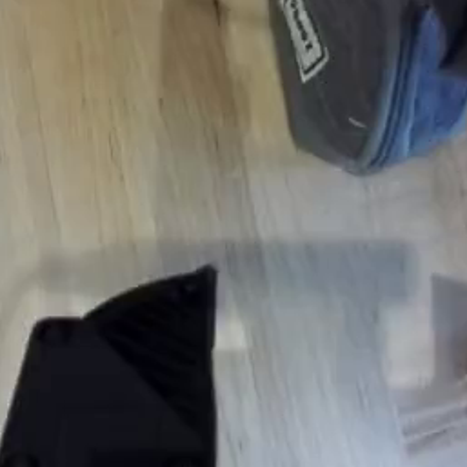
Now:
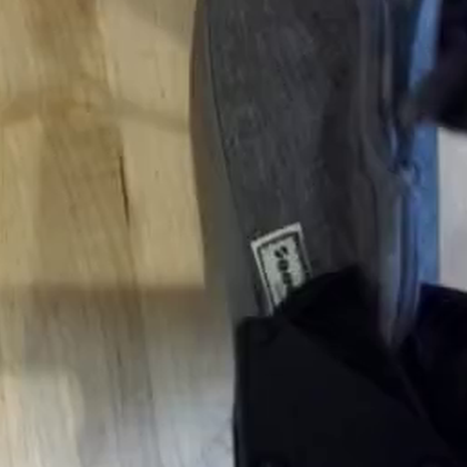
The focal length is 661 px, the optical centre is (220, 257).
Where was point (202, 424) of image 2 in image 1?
[292, 196]
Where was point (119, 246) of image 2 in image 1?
[211, 44]
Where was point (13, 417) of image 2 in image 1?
[131, 193]
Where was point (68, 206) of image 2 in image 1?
[166, 13]
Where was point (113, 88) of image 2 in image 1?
out of view
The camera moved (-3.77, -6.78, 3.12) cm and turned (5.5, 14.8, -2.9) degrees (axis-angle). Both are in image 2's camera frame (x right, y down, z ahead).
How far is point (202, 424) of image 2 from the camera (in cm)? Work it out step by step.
Match in image 1: (292, 196)
Lens distortion: small
With the camera's turn undone = (292, 196) rotated by (-5.5, -14.8, 2.9) degrees = (122, 259)
Shift in y = 259 - 424 = -165 px
Pixels from centre = 259 - 257 = 2 px
Depth = (focal length * move down - pixels from centre * move ahead) / shift = (661 * (-6.78) - 2 * 3.12) / (-165) = (-4481.58 - 6.24) / (-165) = -4487.82 / (-165) = 27.2 cm
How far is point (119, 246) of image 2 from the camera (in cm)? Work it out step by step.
Match in image 1: (211, 44)
Lens distortion: small
With the camera's turn undone = (211, 44) rotated by (-5.5, -14.8, 2.9) degrees = (48, 102)
Shift in y = 102 - 246 = -144 px
Pixels from centre = 102 - 257 = -155 px
Depth = (focal length * move down - pixels from centre * move ahead) / shift = (661 * (-6.78) - (-155) * 3.12) / (-144) = (-4481.58 - (-483.6)) / (-144) = -3997.98 / (-144) = 27.8 cm
